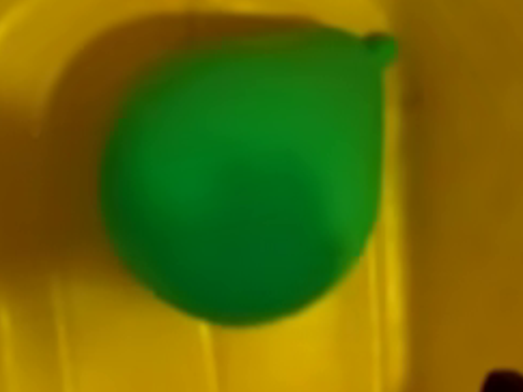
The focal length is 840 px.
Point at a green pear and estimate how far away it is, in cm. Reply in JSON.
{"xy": [244, 173], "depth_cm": 20.3}
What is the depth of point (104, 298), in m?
0.232
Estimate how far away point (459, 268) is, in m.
0.225
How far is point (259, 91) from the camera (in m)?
0.205
